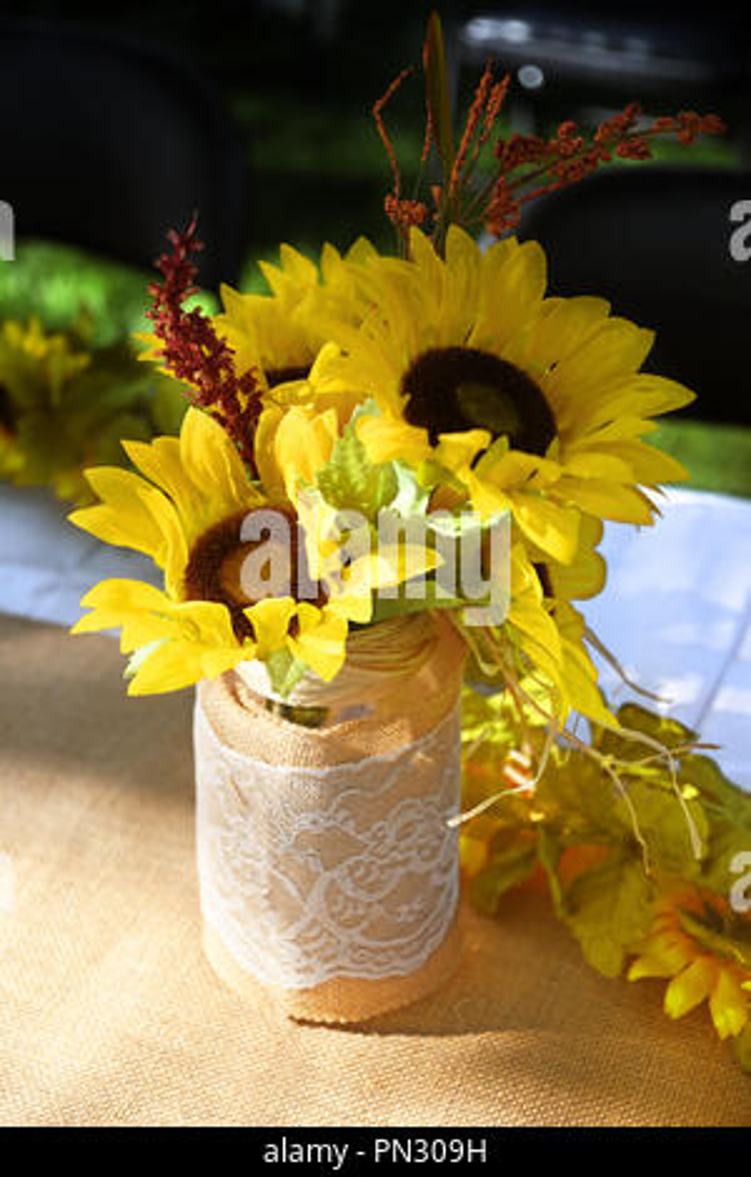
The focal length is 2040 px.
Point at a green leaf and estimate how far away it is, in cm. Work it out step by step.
Position in the image: (609, 912)
Edge pixels: (602, 972), (617, 855)
Size in pixels = √((617 - 602)² + (972 - 855)²) = 118 px
Real size ≈ 4.9 cm
Depth = focal length · real size / size in pixels = 2040 · 4.9 / 118 = 84.7 cm
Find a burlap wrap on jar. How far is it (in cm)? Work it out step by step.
Position in the image: (336, 837)
Edge pixels: (306, 1017), (376, 627)
Size in pixels = √((376 - 306)² + (1017 - 627)²) = 396 px
Real size ≈ 14.9 cm
Depth = focal length · real size / size in pixels = 2040 · 14.9 / 396 = 76.8 cm
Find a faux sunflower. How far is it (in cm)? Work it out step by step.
Position in the image: (216, 557)
Edge pixels: (76, 512), (366, 622)
Size in pixels = √((366 - 76)² + (622 - 512)²) = 310 px
Real size ≈ 10.9 cm
Depth = focal length · real size / size in pixels = 2040 · 10.9 / 310 = 71.7 cm
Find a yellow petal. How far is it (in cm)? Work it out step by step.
Position in the image: (214, 464)
Edge pixels: (189, 409), (239, 509)
Size in pixels = √((239 - 189)² + (509 - 409)²) = 112 px
Real size ≈ 4.0 cm
Depth = focal length · real size / size in pixels = 2040 · 4.0 / 112 = 72.9 cm
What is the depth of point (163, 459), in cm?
73.0
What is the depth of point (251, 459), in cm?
74.4
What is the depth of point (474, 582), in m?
0.710
